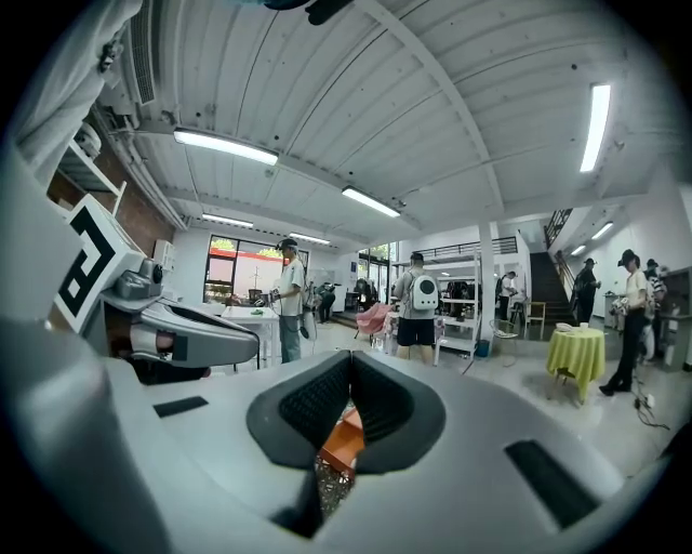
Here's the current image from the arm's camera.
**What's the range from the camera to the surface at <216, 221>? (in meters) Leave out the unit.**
3.99

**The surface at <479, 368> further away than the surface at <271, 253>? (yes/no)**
No

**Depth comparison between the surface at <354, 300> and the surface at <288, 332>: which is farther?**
surface at <354, 300>

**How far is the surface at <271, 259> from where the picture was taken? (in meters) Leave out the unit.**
5.50

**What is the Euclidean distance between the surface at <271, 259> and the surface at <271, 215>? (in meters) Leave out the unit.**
2.34

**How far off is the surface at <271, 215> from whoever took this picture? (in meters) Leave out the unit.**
3.55

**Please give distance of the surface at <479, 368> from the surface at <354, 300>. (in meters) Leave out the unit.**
4.56

